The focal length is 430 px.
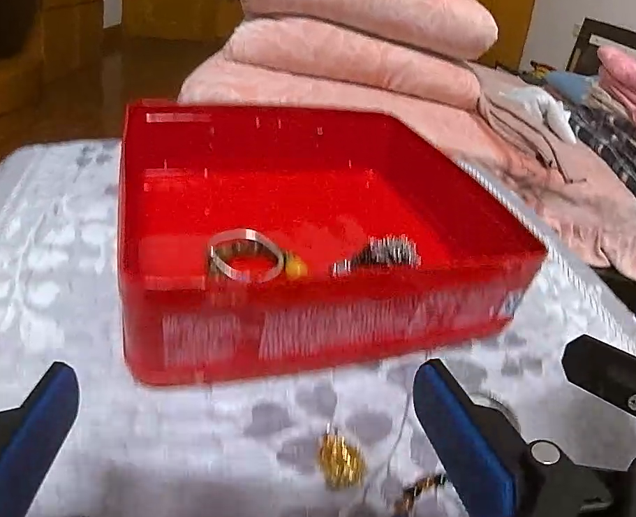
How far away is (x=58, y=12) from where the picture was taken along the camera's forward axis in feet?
5.54

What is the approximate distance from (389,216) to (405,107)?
2.058 feet

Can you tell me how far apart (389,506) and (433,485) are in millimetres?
25

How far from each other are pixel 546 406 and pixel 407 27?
88.6cm

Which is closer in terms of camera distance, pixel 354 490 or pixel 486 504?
pixel 486 504

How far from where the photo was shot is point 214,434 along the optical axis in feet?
0.59

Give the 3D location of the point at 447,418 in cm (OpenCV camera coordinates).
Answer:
(3.1, 3.7, 9.3)

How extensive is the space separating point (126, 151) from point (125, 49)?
3256 mm

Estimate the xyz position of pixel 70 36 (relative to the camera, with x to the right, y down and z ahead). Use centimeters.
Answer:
(-135.2, -126.3, 188.6)

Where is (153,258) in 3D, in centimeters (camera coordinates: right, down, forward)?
(-10.8, 0.0, 26.8)

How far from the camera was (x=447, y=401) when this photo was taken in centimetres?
9.5

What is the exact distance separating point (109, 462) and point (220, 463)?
0.05 metres

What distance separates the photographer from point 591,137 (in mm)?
1093

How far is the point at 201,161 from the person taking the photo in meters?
0.36

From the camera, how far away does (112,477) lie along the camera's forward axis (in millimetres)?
147

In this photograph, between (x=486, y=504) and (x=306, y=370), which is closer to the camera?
(x=486, y=504)

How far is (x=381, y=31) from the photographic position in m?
0.89

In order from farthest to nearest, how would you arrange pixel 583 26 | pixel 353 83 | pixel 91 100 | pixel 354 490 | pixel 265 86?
pixel 583 26, pixel 91 100, pixel 353 83, pixel 265 86, pixel 354 490

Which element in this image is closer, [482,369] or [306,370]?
[306,370]

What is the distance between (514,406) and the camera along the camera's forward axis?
0.742 feet

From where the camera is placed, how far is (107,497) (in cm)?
14.0

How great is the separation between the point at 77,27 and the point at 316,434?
2621mm

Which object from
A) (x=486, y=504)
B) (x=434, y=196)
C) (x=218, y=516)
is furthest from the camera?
(x=434, y=196)
